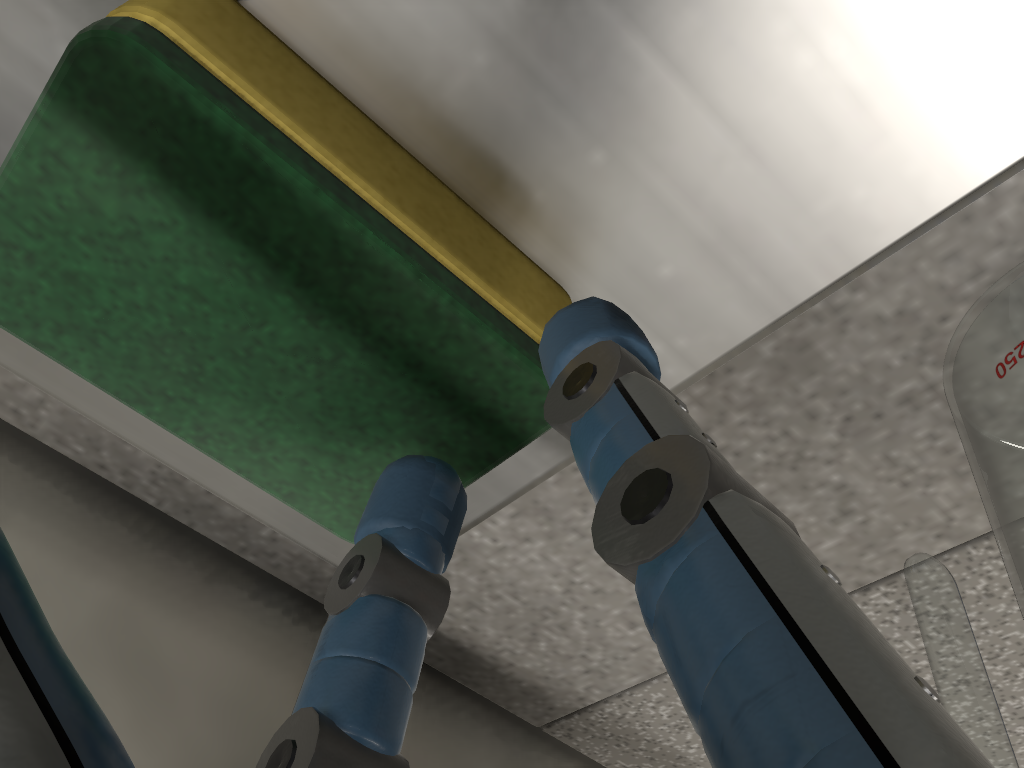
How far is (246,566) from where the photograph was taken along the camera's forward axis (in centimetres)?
42.9

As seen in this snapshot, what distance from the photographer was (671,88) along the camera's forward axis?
0.458 feet

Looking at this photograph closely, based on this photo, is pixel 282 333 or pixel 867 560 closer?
pixel 282 333

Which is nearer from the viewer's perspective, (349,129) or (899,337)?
(349,129)

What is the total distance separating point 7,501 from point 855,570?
1.239 ft

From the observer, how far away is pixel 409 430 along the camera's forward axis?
152 millimetres

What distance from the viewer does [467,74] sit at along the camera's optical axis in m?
0.14

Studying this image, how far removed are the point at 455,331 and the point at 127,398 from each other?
0.07 metres

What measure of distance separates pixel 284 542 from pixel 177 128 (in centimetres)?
31.0

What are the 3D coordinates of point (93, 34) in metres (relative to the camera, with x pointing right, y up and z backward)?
(-0.056, 0.047, -0.111)

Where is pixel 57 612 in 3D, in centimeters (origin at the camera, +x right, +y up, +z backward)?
(-19.4, -9.7, -35.2)

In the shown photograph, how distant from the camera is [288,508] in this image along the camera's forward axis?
22.0cm

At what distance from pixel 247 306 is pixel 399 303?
2.6 cm

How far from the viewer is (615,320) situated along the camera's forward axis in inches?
4.49

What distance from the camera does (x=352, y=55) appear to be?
0.463 ft

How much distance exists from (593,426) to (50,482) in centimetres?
36.4

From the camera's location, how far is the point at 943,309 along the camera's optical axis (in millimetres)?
282

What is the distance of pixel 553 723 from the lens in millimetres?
487

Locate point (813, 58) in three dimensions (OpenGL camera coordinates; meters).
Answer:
(0.049, 0.053, -0.134)

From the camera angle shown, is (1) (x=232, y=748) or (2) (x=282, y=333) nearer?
(2) (x=282, y=333)

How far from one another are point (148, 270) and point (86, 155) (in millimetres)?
20

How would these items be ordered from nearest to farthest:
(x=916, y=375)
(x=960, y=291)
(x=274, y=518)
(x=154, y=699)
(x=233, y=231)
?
(x=233, y=231) → (x=274, y=518) → (x=960, y=291) → (x=916, y=375) → (x=154, y=699)

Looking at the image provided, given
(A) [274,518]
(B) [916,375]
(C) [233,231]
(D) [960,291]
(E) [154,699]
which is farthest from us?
(E) [154,699]
